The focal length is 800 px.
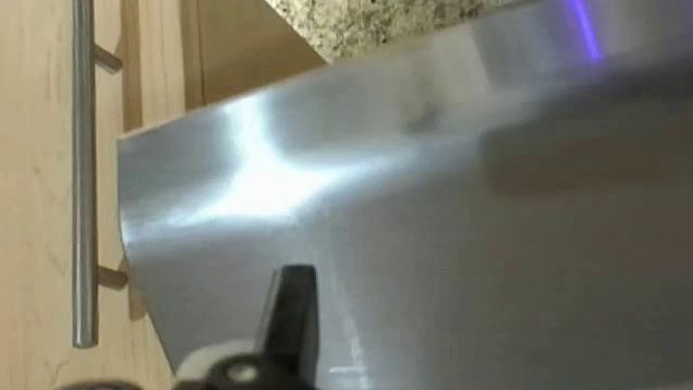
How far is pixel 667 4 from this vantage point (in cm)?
19.9

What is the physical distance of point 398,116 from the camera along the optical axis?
0.22 m

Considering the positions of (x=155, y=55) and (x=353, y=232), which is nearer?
(x=353, y=232)

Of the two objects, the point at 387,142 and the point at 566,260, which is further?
the point at 566,260

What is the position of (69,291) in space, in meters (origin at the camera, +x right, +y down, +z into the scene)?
(-0.147, 0.052, 0.432)

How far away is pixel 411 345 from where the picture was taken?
27.9 centimetres

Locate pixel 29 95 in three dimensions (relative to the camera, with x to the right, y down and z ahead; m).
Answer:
(-0.189, -0.059, 0.490)

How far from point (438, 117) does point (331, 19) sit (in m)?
0.58

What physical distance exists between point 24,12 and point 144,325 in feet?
0.76

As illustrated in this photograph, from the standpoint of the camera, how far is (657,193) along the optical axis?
22.1 centimetres

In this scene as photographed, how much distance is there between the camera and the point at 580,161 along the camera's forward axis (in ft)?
0.70

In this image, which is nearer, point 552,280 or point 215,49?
point 552,280

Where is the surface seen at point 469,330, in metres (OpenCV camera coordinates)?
(0.042, 0.047, 0.272)

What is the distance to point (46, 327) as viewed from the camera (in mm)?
430

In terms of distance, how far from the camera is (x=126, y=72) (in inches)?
17.61

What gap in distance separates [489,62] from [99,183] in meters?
0.29

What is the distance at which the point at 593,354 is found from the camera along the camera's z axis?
28.1cm

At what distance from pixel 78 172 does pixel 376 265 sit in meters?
0.23

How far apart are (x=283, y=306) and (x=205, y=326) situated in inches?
5.47

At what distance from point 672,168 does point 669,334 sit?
84 millimetres

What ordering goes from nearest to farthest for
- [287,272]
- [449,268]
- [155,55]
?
[287,272] → [449,268] → [155,55]

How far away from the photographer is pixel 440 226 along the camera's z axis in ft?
0.76

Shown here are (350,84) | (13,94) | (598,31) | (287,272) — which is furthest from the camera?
(13,94)
